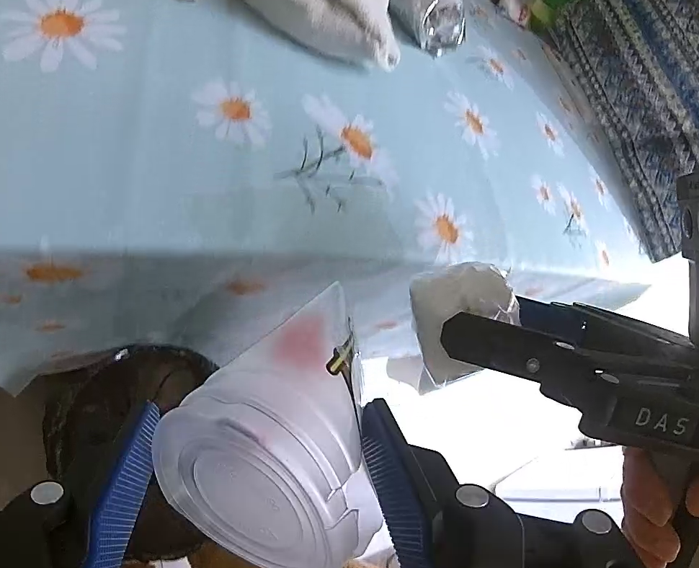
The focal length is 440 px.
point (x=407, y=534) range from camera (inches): 3.1
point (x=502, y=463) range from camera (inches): 61.0
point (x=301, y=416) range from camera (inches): 3.7
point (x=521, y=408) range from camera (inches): 66.9
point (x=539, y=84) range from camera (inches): 20.5
